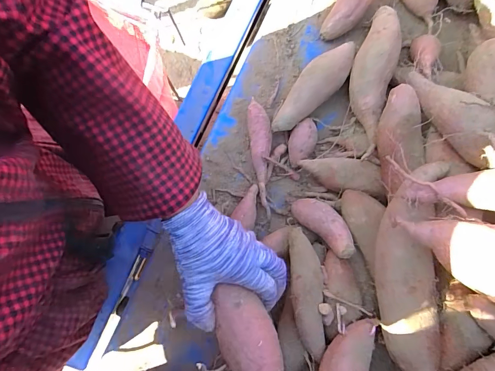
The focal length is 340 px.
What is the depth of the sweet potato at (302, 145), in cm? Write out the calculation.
Opposite edges: (311, 117), (293, 167)
Actual size ≈ 7.3 cm
Size in the image = √((311 − 293)² + (167 − 117)²) = 53 px
Depth = focal length × actual size / size in the image = 340 × 7.3 / 53 = 46.8 cm
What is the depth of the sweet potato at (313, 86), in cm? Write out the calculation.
Opposite edges: (355, 44), (271, 129)
Actual size ≈ 16.6 cm
Size in the image = √((355 − 271)² + (129 − 44)²) = 120 px
Depth = focal length × actual size / size in the image = 340 × 16.6 / 120 = 47.0 cm
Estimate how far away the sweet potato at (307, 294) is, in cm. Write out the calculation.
Opposite edges: (304, 234), (309, 354)
Actual size ≈ 13.9 cm
Size in the image = √((309 − 304)² + (354 − 234)²) = 120 px
Depth = focal length × actual size / size in the image = 340 × 13.9 / 120 = 39.4 cm
